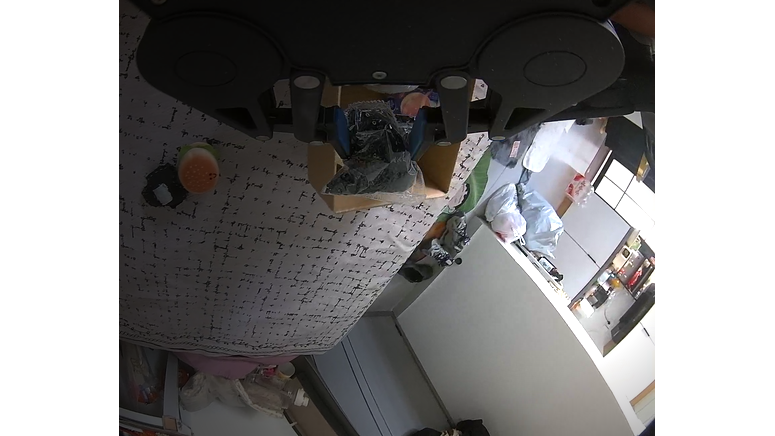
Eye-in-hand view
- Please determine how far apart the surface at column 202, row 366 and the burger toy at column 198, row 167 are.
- About 25.6 inches, straight-line.
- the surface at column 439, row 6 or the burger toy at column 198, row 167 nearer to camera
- The surface at column 439, row 6 sits closer.
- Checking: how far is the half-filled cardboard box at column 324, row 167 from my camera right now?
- 9.1 inches, roughly.
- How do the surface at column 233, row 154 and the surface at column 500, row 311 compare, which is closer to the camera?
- The closer one is the surface at column 233, row 154.
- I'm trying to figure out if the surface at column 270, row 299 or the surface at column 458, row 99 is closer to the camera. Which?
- It's the surface at column 458, row 99.
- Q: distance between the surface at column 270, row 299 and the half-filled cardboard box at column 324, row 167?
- My estimate is 13.2 inches.
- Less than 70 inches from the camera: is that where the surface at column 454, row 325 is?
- yes
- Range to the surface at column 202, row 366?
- Depth: 19.2 inches.
